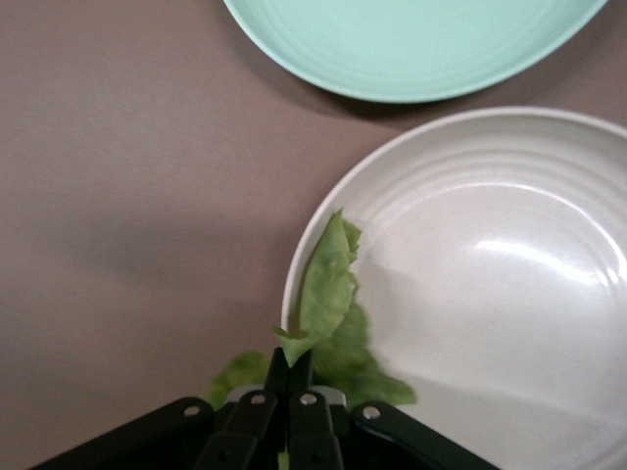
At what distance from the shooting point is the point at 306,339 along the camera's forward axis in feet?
0.501

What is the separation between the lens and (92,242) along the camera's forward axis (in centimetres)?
22.8

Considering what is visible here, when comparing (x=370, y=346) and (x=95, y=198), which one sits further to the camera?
(x=95, y=198)

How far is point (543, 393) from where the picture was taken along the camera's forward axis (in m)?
0.180

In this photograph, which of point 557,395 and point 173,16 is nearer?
point 557,395

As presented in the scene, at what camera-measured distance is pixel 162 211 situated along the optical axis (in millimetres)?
220

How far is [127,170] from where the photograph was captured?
224 mm

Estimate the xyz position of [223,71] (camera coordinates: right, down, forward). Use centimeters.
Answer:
(-5.2, -9.4, 21.3)

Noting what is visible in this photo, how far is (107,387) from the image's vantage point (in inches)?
8.98

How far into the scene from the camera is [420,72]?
0.185 meters

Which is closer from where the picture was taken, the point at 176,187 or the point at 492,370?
the point at 492,370

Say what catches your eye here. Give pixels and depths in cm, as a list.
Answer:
- lettuce (325, 295): 16.1 cm

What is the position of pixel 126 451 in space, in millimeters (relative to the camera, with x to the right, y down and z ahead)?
(-47, 52, 93)

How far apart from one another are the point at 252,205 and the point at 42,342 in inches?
6.33

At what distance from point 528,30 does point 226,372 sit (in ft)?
0.753

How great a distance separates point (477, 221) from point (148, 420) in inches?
6.35

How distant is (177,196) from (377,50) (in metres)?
0.135

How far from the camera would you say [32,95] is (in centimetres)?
23.4
